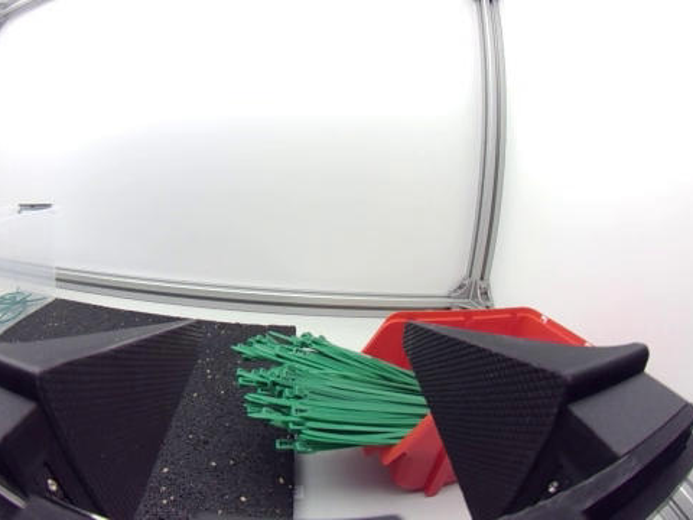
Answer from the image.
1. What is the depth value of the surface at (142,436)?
Roughly 6.0 centimetres.
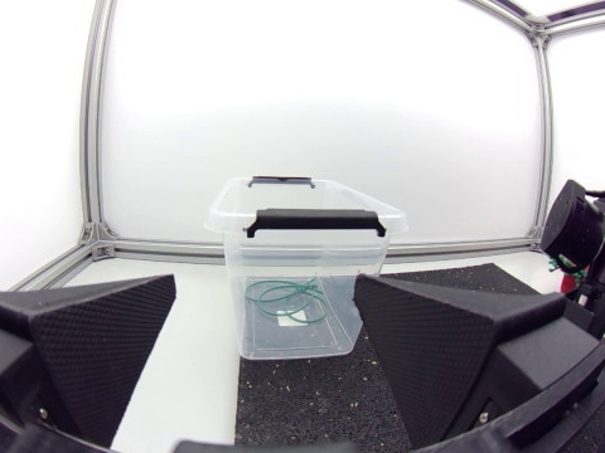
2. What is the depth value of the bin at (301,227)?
Roughly 23.3 centimetres.
